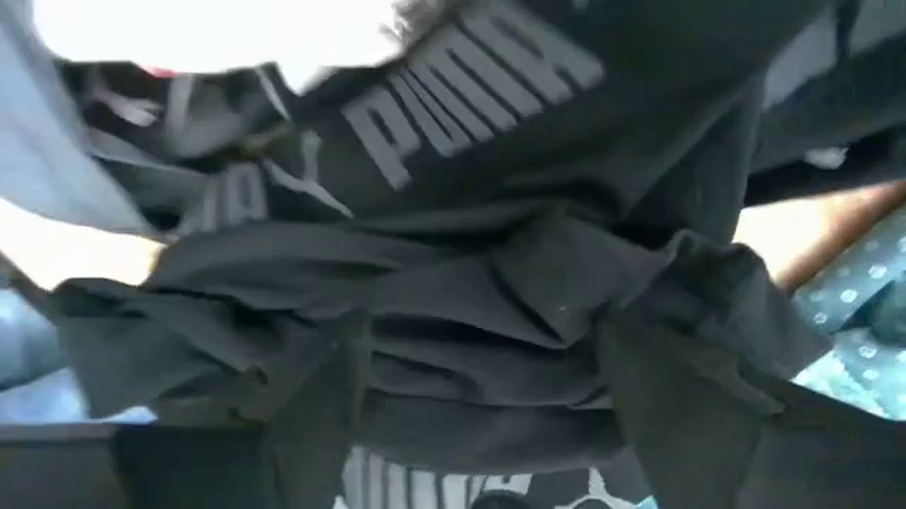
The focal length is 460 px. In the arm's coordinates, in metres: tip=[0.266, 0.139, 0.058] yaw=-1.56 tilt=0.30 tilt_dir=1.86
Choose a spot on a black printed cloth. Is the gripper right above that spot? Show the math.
Black printed cloth: pixel (467, 269)
Spot straight below the gripper: (497, 328)
Error right in the picture ≈ -0.010 m
Error up in the picture ≈ 0.011 m
Picture right, in the arm's axes = (cos(yaw), sin(yaw)) = (cos(-1.56), sin(-1.56)) = (0.011, -1.000)
Picture up, in the arm's axes = (-sin(yaw), cos(yaw)) = (1.000, 0.011)
Move = error right × picture right + error up × picture up = -0.010 × (0.011, -1.000) + 0.011 × (1.000, 0.011) = (0.011, 0.010) m
Goal = tip + move = (0.266, 0.139) + (0.011, 0.010) = (0.277, 0.149) m
Distance to move = √(0.011² + 0.010²) = 0.015 m
Lined up (within 0.02 m)? 0.015 < 0.02, so yes
